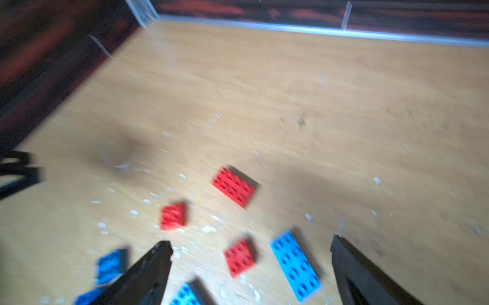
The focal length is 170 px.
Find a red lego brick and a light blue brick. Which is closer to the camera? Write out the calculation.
Red lego brick: at (228, 182), depth ≈ 26.2 cm
Light blue brick: at (304, 283), depth ≈ 18.9 cm
Depths: 18.9 < 26.2
Answer: light blue brick
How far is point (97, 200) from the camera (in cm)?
30.7
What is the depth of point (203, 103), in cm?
36.8
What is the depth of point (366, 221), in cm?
22.4
